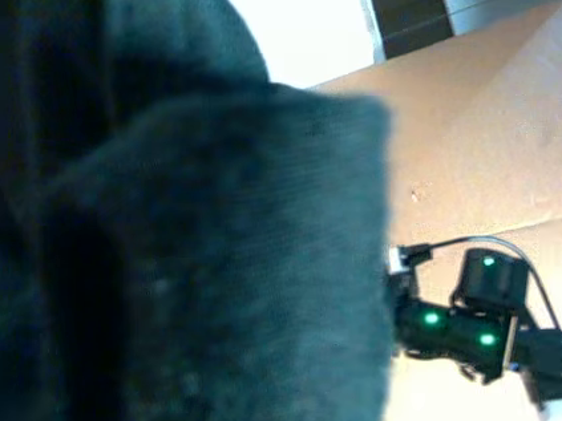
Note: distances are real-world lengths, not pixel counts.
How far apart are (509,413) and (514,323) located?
550 millimetres

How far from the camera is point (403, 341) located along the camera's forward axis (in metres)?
0.496

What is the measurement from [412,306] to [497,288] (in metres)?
0.091

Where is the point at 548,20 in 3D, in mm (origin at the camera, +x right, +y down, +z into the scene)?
(537, -383, 877)

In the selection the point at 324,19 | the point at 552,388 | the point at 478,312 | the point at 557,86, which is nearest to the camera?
the point at 552,388

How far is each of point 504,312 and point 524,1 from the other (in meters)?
0.735

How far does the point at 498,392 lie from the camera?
0.875 metres

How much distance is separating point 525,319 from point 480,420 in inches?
21.76

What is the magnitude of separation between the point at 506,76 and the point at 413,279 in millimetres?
576

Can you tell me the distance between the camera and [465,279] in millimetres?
489

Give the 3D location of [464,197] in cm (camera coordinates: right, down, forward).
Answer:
(37.8, -2.8, 90.3)

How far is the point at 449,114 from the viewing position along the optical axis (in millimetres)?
920

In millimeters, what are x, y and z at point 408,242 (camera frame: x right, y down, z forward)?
(271, 68, 931)

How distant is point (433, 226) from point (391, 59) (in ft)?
1.247

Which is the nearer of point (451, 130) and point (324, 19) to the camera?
point (324, 19)

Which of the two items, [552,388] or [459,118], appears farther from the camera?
[459,118]

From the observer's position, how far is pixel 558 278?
84.5 centimetres

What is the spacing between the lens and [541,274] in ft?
2.800

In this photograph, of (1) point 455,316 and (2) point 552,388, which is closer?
(2) point 552,388

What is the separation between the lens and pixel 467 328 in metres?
0.470

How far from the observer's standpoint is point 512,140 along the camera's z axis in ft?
2.893

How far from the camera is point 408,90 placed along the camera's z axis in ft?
3.110

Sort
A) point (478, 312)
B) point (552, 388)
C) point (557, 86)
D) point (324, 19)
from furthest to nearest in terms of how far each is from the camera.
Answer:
1. point (557, 86)
2. point (324, 19)
3. point (478, 312)
4. point (552, 388)
